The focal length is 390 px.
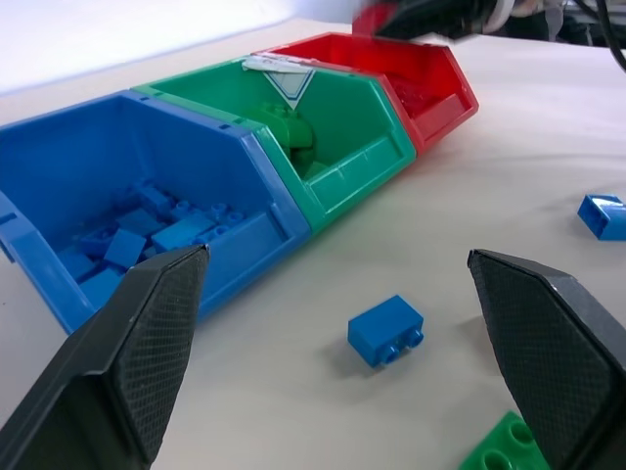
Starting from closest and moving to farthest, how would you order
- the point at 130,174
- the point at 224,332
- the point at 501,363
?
the point at 501,363, the point at 224,332, the point at 130,174

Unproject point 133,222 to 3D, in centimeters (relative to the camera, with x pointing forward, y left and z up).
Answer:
(27.0, 12.6, 1.0)

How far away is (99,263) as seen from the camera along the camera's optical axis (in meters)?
0.233

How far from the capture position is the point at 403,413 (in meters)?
0.159

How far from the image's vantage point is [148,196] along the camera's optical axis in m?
0.274

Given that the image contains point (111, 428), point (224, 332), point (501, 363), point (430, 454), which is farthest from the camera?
point (224, 332)

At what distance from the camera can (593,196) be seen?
0.260 m

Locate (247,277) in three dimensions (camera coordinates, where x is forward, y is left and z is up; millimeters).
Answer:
(190, 32, -20)

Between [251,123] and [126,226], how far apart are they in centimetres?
12.1

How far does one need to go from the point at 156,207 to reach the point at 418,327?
0.191m

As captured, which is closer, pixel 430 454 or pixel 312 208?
pixel 430 454

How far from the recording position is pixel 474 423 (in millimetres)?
152

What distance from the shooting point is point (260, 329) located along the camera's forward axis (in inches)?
7.81

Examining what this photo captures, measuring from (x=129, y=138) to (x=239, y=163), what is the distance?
10.3 centimetres

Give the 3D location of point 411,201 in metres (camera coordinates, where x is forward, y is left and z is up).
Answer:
(0.284, -0.072, 0.026)

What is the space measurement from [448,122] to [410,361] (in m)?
0.222

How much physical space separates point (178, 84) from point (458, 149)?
0.243 m

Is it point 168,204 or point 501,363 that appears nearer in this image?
point 501,363

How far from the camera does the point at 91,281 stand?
0.614 feet

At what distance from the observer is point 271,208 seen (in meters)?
0.208

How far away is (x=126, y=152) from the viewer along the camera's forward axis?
267 millimetres

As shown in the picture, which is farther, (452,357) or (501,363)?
(452,357)

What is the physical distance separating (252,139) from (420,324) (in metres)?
0.128
